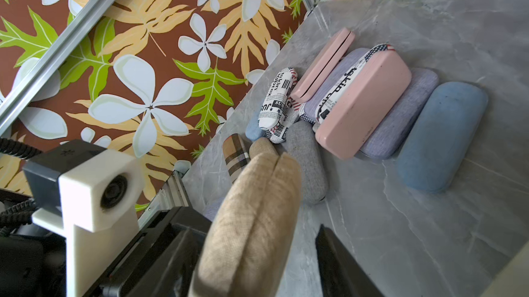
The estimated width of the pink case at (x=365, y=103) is 7.4cm.
